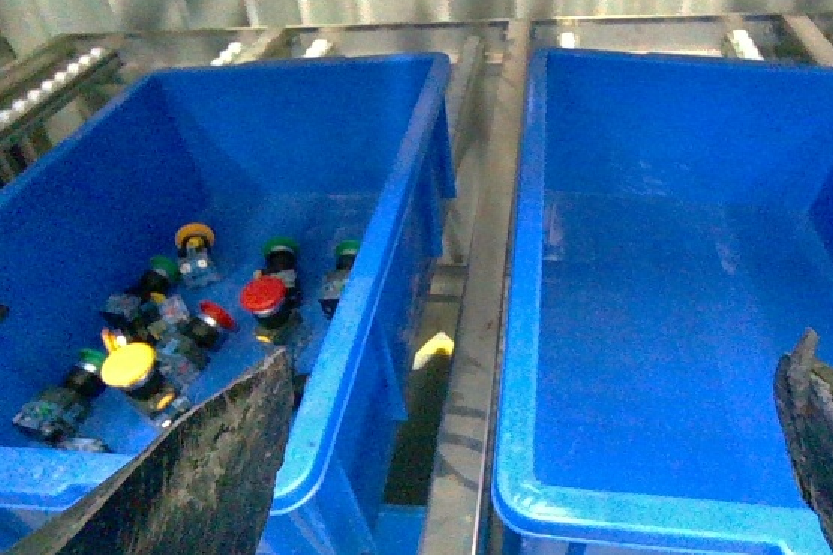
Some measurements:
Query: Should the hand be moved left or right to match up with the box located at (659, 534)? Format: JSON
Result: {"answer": "right"}
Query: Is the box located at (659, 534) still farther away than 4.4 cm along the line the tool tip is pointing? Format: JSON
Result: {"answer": true}
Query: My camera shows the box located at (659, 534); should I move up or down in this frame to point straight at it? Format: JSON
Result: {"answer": "down"}
